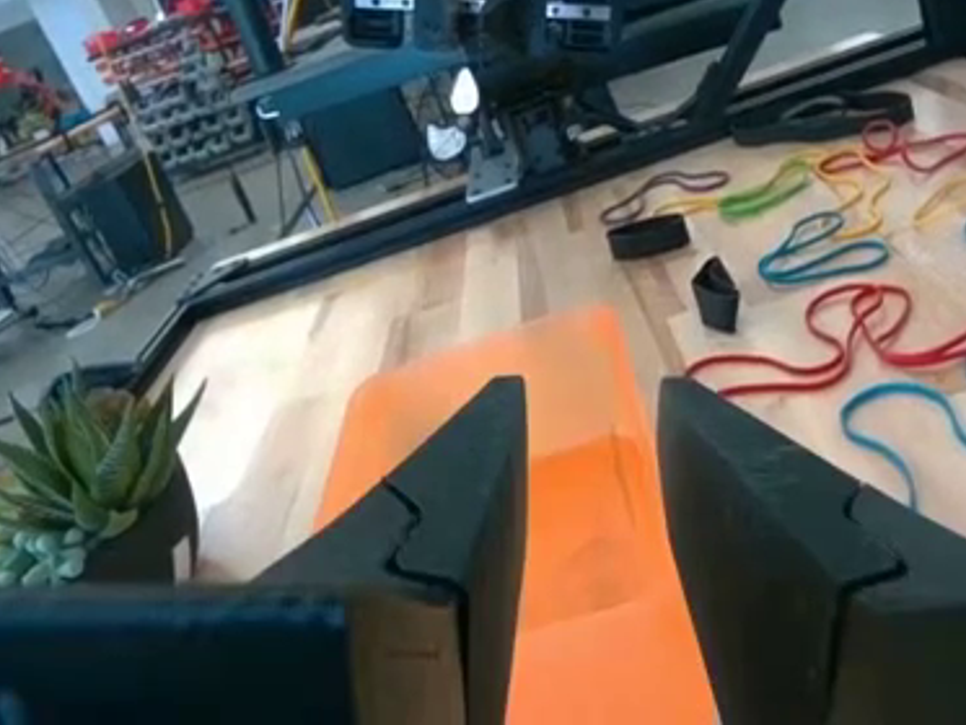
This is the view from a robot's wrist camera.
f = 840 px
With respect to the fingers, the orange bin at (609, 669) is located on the right.
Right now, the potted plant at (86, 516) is 0.321 m from the gripper tips.
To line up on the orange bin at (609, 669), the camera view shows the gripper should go down.
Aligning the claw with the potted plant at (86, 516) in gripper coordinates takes 0.193 m to the left and 0.164 m down.
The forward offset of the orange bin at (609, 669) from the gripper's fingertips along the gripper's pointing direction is 0.089 m.
